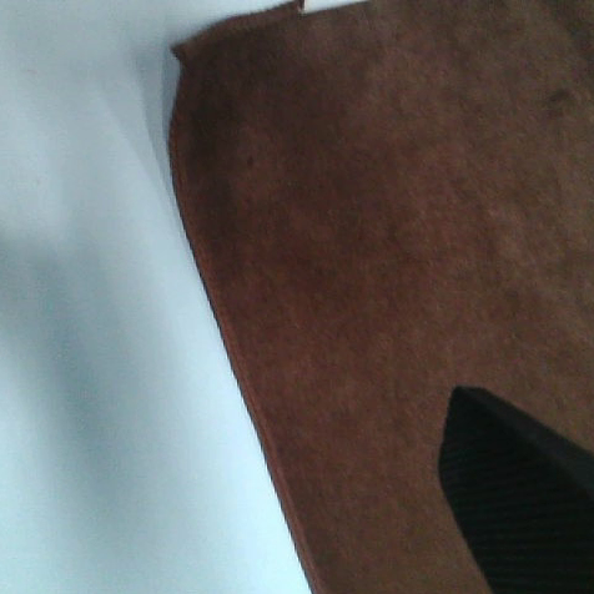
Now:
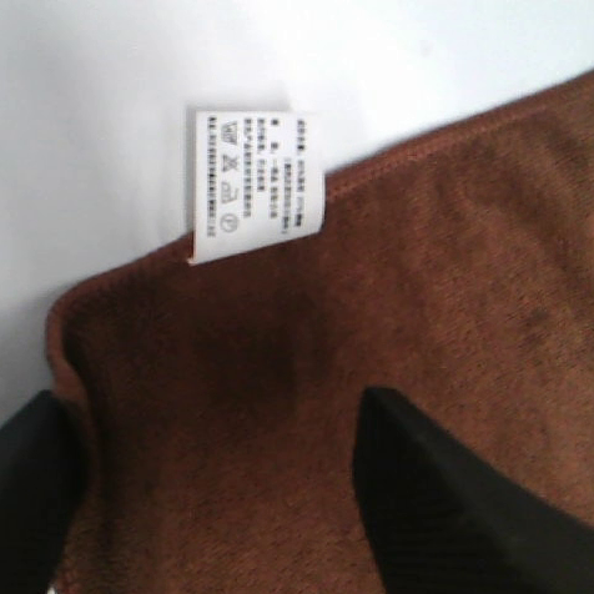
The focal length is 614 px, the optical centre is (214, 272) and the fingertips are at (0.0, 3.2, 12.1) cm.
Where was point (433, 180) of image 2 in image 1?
out of view
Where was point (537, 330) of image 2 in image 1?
[559, 105]
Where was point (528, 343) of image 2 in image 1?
[550, 115]
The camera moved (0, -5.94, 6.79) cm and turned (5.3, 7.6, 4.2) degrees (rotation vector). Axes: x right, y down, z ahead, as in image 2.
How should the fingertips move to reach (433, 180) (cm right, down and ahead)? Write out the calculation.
Match in image 1: out of view, so can't triangulate
Depth ~ 15.0 cm
Right of the camera = (x - centre x) * depth / focal length = (433 - 214) * 15.0 / 614 = 5.4 cm
Down from the camera = (y - centre y) * depth / focal length = (180 - 272) * 15.0 / 614 = -2.2 cm
From the fingertips = (right, down, depth) - fingertips = (5.4, -2.2, 15.0) - (0.0, 3.2, 12.1) = (5.4, -5.4, 2.9) cm
Between the fingers? no
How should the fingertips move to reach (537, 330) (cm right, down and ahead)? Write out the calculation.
Match in image 1: (559, 105)
Lens distortion: small
Corrected for the turn = (559, 105) rotated by (-5.3, -7.6, -4.2) degrees = (443, 153)
Disparity in y = 153 - 330 = -177 px
Pixels from centre = 153 - 272 = -119 px
Depth = (focal length * move down - pixels from centre * move ahead) / disparity = (614 * (-5.94) - (-119) * 6.79) / (-177) = (-3647.16 - (-808.01)) / (-177) = -2839.15 / (-177) = 16.0 cm
Right of the camera = (x - centre x) * depth / focal length = (537 - 214) * 16.0 / 614 = 8.4 cm
Down from the camera = (y - centre y) * depth / focal length = (330 - 272) * 16.0 / 614 = 1.5 cm
From the fingertips = (right, down, depth) - fingertips = (8.4, 1.5, 16.0) - (0.0, 3.2, 12.1) = (8.4, -1.7, 3.9) cm
Between the fingers? no
